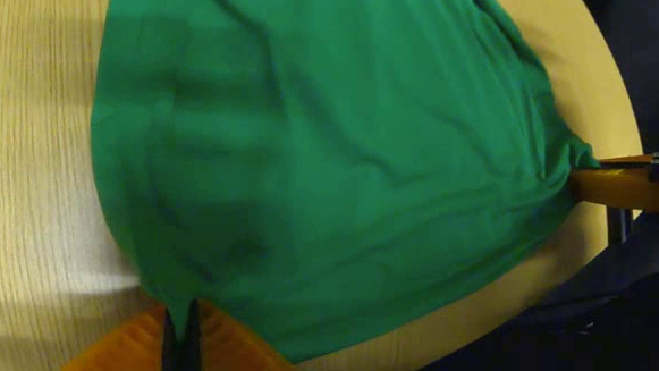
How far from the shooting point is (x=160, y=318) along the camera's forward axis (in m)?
0.11

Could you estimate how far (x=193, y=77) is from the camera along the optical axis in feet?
0.50

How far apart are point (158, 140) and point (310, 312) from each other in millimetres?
120

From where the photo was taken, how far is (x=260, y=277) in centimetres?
16.1

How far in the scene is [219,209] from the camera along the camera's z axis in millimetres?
152

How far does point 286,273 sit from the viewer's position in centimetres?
16.7

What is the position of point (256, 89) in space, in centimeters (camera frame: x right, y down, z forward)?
(-3.2, -5.2, 16.4)

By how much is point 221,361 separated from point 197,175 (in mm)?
89

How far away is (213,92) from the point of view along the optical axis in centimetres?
15.4

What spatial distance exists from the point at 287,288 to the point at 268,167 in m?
0.07

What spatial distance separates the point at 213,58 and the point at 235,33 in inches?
0.83

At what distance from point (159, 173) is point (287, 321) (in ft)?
0.33

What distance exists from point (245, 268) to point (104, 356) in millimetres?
81

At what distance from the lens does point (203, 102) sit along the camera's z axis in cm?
15.1

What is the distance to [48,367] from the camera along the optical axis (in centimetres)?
10.1

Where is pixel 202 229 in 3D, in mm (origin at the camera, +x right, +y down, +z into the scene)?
(-54, 22, 150)

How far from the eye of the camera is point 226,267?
0.503 ft

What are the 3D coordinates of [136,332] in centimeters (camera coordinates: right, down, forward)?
(-5.8, 5.7, 9.8)
